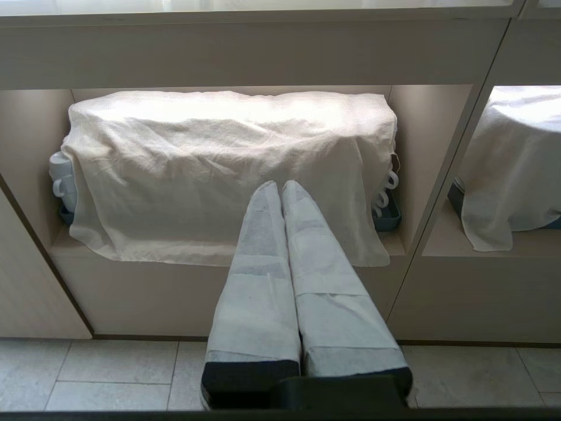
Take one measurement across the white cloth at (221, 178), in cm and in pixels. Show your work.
True size ≈ 67.4 cm
Edges: (75, 178), (387, 178)
Apparent size = 387 - 75 = 312 px
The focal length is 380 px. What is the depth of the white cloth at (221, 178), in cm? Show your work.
Distance = focal length · true size / apparent size = 380 · 67.4 / 312 = 82.1 cm
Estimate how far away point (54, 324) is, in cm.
105.9
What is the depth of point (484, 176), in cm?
84.9
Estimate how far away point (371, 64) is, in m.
0.54
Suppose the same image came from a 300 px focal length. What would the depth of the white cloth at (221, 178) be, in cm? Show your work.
Distance = focal length · true size / apparent size = 300 · 67.4 / 312 = 64.8 cm
